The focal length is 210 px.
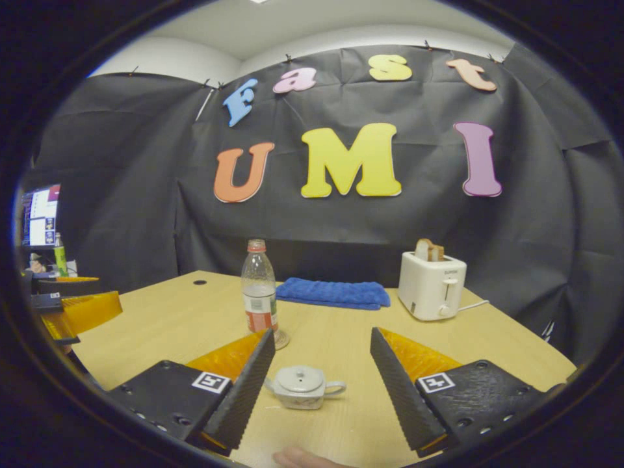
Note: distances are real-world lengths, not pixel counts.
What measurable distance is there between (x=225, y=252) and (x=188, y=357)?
2.303ft

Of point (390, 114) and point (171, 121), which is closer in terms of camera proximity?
point (390, 114)

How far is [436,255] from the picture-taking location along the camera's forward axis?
51.0 centimetres

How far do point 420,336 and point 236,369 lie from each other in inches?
17.08

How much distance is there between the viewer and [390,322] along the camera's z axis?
459mm

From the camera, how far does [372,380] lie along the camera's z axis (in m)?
0.25

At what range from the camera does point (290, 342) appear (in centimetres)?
37.7

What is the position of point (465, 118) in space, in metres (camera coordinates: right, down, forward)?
(0.548, -0.507, 0.528)

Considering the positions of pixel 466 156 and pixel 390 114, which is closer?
pixel 466 156

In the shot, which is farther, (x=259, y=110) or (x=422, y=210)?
(x=259, y=110)

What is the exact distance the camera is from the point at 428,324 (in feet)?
1.38

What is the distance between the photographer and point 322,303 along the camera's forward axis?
0.60m

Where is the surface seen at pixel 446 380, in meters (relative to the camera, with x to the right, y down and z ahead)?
(0.054, 0.065, 0.052)

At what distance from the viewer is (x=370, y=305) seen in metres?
0.56

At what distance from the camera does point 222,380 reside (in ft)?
0.20

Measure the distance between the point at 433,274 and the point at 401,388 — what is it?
0.43m

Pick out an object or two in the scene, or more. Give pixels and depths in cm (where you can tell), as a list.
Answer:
- bottle (259, 296): 34.6 cm
- teapot (302, 387): 18.3 cm
- monitor (40, 214)

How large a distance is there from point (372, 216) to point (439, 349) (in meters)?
0.52
